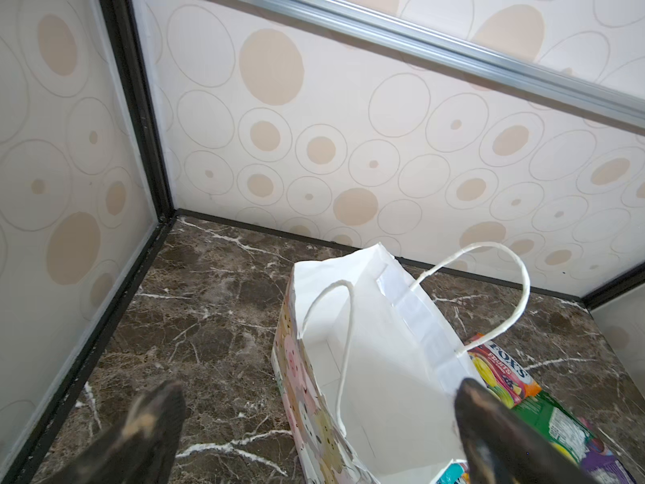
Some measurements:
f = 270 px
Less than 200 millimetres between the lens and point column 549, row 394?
no
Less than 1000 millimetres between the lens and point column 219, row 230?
yes
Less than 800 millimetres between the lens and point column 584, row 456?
yes
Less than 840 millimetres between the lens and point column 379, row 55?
yes
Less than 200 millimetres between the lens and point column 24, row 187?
no
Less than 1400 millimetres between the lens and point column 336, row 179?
yes
